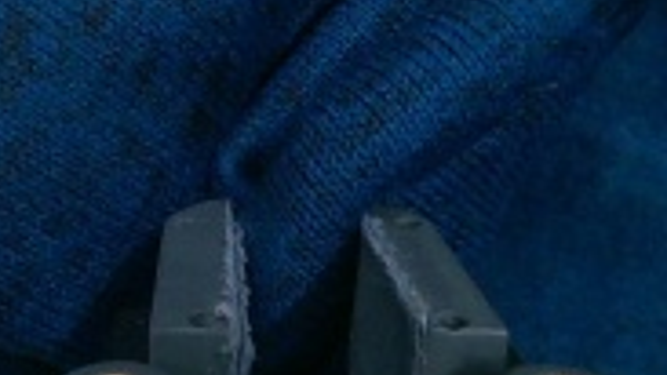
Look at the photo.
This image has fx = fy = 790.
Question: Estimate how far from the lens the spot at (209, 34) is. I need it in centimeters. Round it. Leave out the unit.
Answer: 10

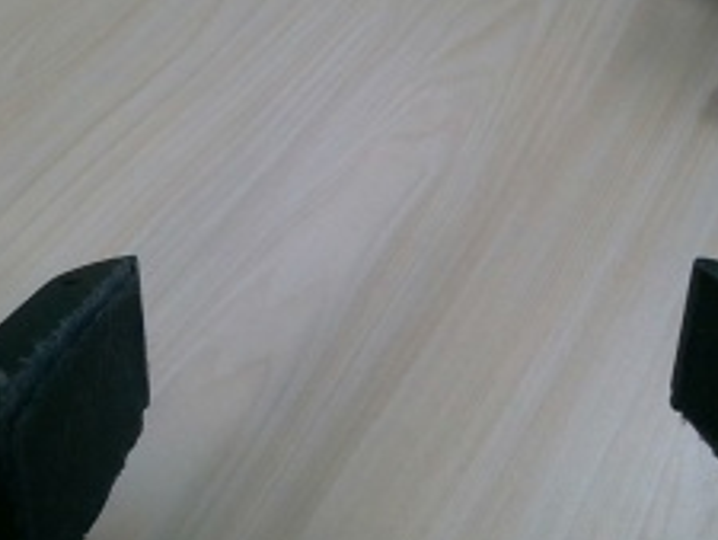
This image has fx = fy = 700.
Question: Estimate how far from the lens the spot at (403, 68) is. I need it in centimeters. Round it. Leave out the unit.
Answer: 34

